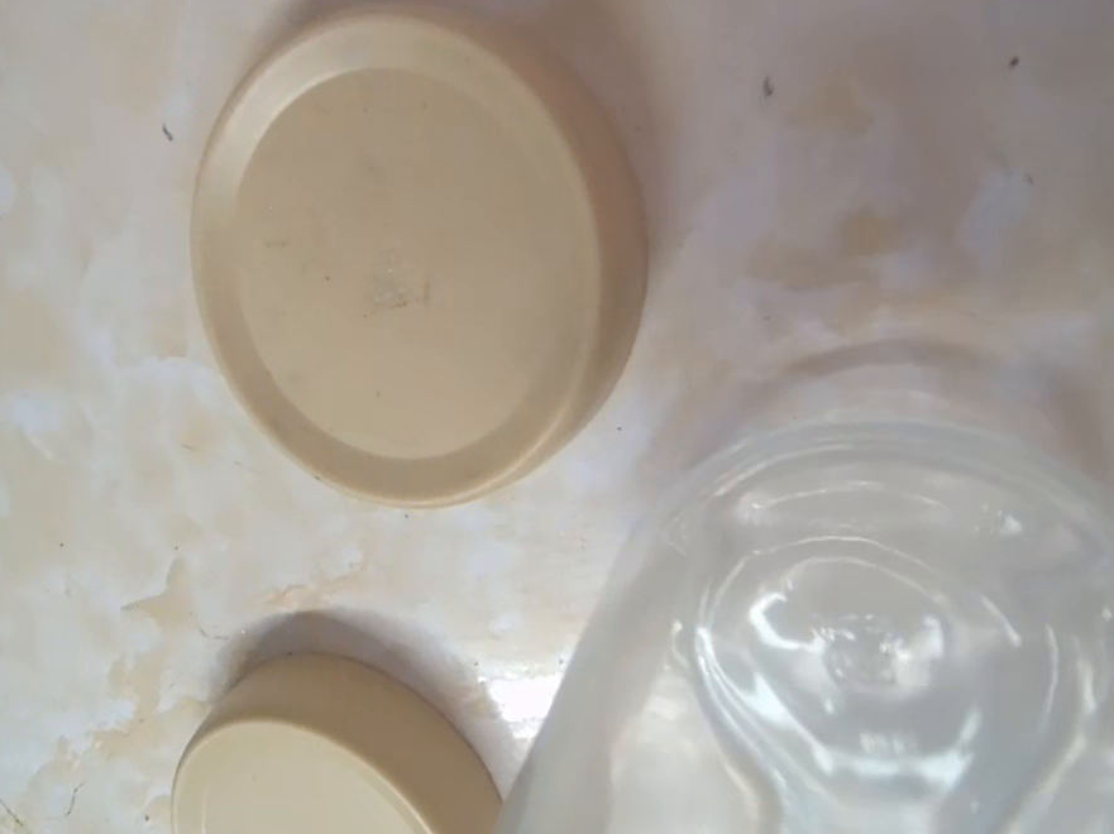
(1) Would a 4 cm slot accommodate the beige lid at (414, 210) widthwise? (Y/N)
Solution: N
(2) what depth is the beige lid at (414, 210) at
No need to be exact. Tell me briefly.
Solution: 15 cm.
